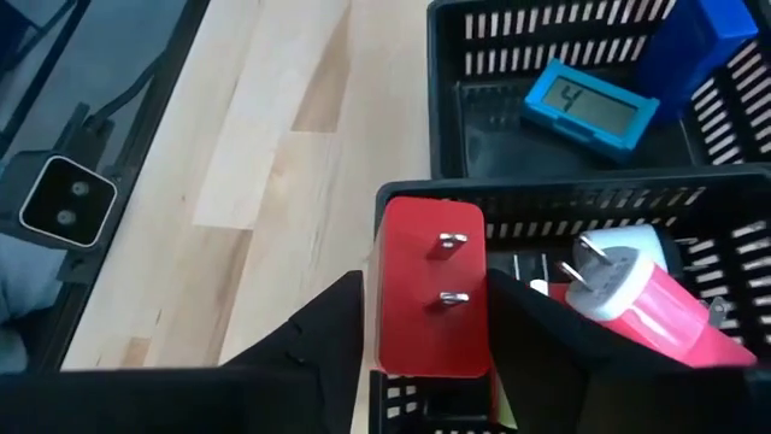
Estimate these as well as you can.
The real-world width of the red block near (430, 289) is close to three centimetres.
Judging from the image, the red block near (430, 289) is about five centimetres long.
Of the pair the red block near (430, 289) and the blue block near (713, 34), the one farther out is the blue block.
